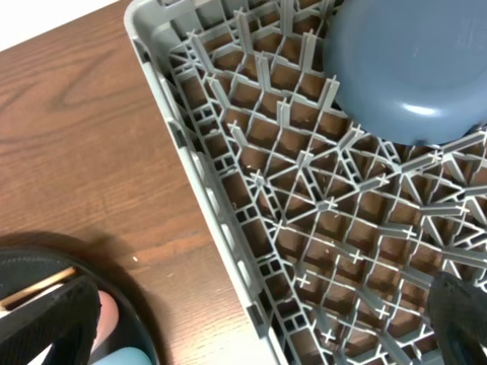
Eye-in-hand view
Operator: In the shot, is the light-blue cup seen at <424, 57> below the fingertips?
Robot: No.
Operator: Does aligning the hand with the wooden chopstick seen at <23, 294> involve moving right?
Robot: No.
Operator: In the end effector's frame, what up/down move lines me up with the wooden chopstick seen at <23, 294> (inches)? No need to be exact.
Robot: Down 9 inches.
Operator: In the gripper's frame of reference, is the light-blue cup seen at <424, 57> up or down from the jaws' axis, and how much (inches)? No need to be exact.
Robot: Up 2 inches.
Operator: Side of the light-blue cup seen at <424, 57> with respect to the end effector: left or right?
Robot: Right.
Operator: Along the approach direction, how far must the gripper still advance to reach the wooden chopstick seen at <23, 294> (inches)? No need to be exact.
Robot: 9 inches.
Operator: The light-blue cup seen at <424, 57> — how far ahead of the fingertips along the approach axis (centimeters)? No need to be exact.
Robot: 25 centimeters.
